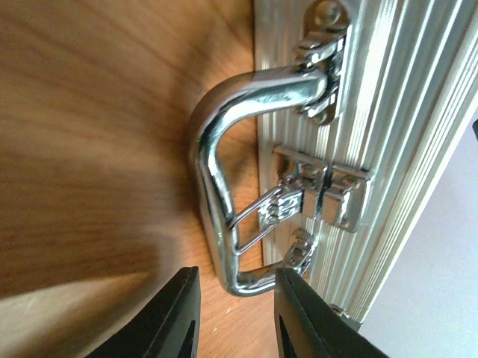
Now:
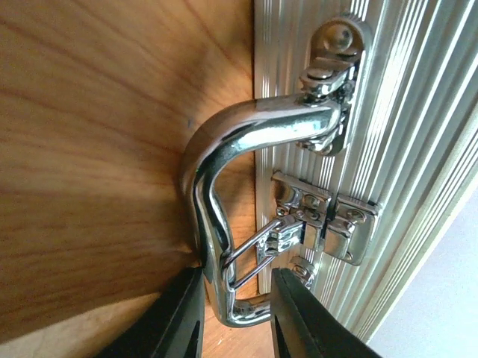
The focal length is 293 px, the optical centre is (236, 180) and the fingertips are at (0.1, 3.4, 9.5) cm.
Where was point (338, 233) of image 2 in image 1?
[334, 199]
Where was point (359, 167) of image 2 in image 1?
[351, 136]
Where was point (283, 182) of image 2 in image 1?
[283, 155]
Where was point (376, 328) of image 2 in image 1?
[373, 297]
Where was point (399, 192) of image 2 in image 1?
[388, 157]
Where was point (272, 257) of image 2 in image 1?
[274, 225]
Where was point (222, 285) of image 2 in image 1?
[227, 249]
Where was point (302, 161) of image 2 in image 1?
[300, 133]
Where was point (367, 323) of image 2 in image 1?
[366, 292]
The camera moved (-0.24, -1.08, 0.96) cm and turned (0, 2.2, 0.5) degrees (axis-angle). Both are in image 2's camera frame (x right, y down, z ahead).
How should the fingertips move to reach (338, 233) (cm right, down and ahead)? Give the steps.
Same point in image 1: (334, 199)
Lens distortion: small
Corrected for the turn = (334, 199) rotated by (0, -2.2, -0.5) degrees = (322, 198)
Parallax in y = 198 - 233 = -35 px
Pixels from centre = 198 - 180 = 18 px
Depth = (focal length * move down - pixels from centre * move ahead) / parallax = (293 * (-1.08) - 18 * 0.96) / (-35) = (-316.44 - 17.28) / (-35) = -333.72 / (-35) = 9.5 cm
Right of the camera = (x - centre x) * depth / focal length = (338 - 236) * 9.5 / 293 = 3.3 cm
Down from the camera = (y - centre y) * depth / focal length = (233 - 180) * 9.5 / 293 = 1.7 cm
Offset = (right, down, depth) - fingertips = (3.3, 1.7, 9.5) - (0.1, 3.4, 9.5) = (3.2, -1.7, 0.0) cm
Would closing now pinch that exact spot? maybe
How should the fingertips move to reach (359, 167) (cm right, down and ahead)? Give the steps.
Same point in image 1: (351, 136)
Lens distortion: small
Corrected for the turn = (351, 136) rotated by (0, -2.2, -0.5) degrees = (338, 136)
Parallax in y = 136 - 167 = -31 px
Pixels from centre = 136 - 180 = -44 px
Depth = (focal length * move down - pixels from centre * move ahead) / parallax = (293 * (-1.08) - (-44) * 0.96) / (-31) = (-316.44 - (-42.24)) / (-31) = -274.2 / (-31) = 8.8 cm
Right of the camera = (x - centre x) * depth / focal length = (359 - 236) * 8.8 / 293 = 3.7 cm
Down from the camera = (y - centre y) * depth / focal length = (167 - 180) * 8.8 / 293 = -0.4 cm
Offset = (right, down, depth) - fingertips = (3.7, -0.4, 8.8) - (0.1, 3.4, 9.5) = (3.6, -3.8, -0.7) cm
Would closing now pinch that exact spot? no
